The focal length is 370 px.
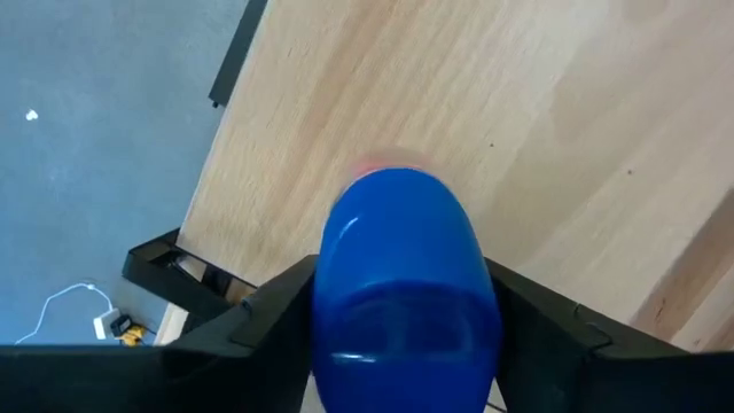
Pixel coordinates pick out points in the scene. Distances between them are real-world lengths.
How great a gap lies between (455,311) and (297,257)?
108 mm

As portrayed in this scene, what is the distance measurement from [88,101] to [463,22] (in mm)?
1110

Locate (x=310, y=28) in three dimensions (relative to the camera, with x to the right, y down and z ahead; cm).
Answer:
(-2.3, -7.0, 14.3)

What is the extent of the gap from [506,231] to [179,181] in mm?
974

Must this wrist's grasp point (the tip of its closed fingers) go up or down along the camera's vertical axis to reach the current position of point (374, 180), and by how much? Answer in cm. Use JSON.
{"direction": "up", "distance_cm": 2.6}

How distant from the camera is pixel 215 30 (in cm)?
86.3

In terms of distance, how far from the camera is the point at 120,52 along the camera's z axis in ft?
2.939

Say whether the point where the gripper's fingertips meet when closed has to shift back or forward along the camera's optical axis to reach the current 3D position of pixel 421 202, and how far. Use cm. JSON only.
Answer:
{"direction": "back", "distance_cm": 2.5}

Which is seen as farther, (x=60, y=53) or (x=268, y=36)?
(x=60, y=53)

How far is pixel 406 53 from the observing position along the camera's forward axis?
0.141m

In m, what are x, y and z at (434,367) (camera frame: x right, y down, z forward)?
(0.013, 0.031, 0.072)

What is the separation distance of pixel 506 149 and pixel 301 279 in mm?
100

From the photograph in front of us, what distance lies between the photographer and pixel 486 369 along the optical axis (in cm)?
7.6

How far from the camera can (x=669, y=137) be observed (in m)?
0.137

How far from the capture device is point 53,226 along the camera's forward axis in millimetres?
1023

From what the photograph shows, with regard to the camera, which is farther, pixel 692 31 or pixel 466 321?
pixel 692 31

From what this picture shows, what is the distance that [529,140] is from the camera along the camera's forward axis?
0.471ft

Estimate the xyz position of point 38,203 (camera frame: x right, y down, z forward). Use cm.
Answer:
(-91.2, -1.6, 101.2)

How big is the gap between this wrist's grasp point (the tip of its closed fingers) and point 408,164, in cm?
5.5

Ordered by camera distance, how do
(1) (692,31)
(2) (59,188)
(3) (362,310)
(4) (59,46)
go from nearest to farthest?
(3) (362,310), (1) (692,31), (4) (59,46), (2) (59,188)

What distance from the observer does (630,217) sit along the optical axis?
146 mm

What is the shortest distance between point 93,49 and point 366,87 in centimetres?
107.1

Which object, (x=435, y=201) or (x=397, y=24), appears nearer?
(x=435, y=201)

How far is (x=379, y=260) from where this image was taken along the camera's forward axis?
73 millimetres

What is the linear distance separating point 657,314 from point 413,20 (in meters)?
0.154

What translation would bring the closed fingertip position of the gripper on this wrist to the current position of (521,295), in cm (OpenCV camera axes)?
(2.2, -0.1, -3.0)

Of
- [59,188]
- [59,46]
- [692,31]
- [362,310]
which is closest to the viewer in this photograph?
[362,310]
